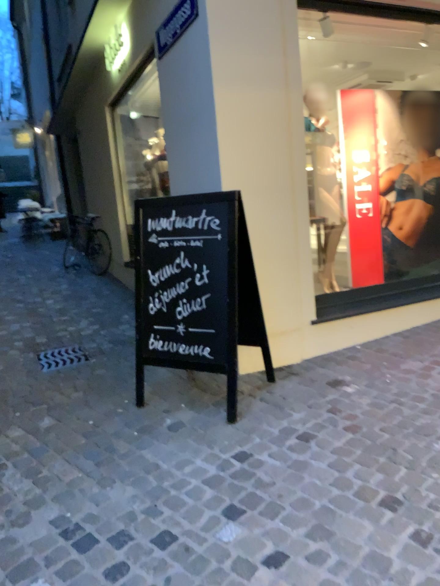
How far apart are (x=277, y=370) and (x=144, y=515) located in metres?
1.59

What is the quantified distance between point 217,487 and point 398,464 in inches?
30.7

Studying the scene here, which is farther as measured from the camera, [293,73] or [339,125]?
[339,125]

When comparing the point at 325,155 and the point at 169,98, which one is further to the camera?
the point at 325,155

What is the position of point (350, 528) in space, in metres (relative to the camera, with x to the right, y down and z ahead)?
(0.47, 0.86, 1.74)

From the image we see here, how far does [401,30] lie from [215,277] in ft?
9.62

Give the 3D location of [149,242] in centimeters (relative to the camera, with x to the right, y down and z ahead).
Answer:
(-41, -26, 288)

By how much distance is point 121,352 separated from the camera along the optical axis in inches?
155

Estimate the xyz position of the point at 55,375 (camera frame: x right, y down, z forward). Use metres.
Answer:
(-1.18, 0.64, 3.54)

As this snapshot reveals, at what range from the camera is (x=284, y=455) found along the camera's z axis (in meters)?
2.26

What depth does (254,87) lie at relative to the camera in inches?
123

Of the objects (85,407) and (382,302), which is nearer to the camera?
(85,407)

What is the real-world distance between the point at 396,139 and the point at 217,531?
401cm

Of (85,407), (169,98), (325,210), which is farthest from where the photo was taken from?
(325,210)

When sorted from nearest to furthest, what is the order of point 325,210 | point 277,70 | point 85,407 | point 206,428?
point 206,428
point 85,407
point 277,70
point 325,210

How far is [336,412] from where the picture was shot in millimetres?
2639

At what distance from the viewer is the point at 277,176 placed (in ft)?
10.7

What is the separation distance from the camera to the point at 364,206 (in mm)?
4559

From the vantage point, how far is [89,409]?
2.94 m

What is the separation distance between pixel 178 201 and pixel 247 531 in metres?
1.72

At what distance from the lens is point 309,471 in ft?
6.93

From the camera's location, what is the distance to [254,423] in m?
2.59

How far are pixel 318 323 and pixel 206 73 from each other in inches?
73.0
